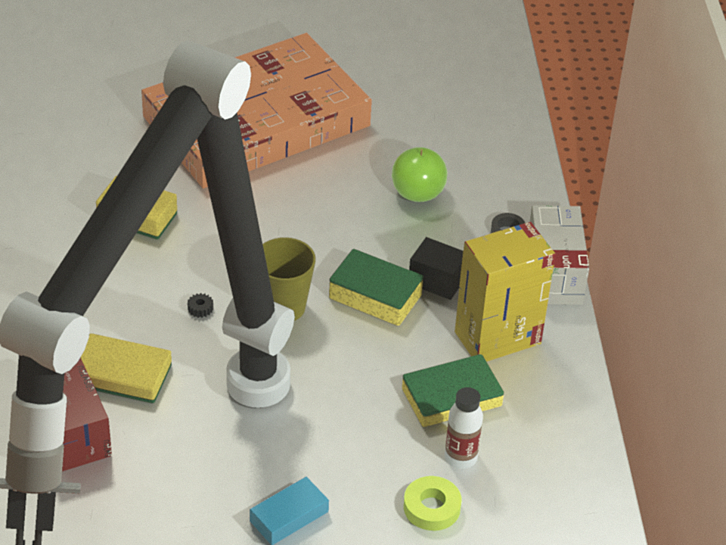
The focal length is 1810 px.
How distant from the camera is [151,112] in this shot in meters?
2.708

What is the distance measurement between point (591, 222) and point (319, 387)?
1420 mm

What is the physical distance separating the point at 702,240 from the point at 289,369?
71.9cm

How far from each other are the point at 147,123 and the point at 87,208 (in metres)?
0.207

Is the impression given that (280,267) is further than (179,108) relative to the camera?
Yes

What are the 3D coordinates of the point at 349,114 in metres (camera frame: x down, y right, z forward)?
(-0.237, -0.020, 2.711)

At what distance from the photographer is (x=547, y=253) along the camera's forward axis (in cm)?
232.1

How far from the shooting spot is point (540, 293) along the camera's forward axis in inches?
93.04

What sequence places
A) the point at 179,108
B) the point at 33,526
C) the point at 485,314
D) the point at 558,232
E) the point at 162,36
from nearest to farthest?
the point at 179,108 < the point at 33,526 < the point at 485,314 < the point at 558,232 < the point at 162,36

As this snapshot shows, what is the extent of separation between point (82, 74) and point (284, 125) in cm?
36.6

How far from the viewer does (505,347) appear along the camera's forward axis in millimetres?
2409

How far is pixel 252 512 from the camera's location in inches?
86.11

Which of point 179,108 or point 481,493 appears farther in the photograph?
point 481,493

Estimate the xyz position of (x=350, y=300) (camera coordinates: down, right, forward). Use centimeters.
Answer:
(3.8, -1.7, 246.5)

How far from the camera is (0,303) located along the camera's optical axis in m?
2.455

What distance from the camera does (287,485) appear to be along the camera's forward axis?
2250 millimetres

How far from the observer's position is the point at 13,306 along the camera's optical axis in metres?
1.835

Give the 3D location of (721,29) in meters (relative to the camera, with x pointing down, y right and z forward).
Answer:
(-0.349, 0.516, 2.604)

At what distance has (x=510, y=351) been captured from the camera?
2420 millimetres

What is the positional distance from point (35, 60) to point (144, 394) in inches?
29.18

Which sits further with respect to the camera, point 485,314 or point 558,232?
point 558,232

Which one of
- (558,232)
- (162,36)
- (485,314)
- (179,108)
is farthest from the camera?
(162,36)

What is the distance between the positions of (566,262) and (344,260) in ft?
0.998
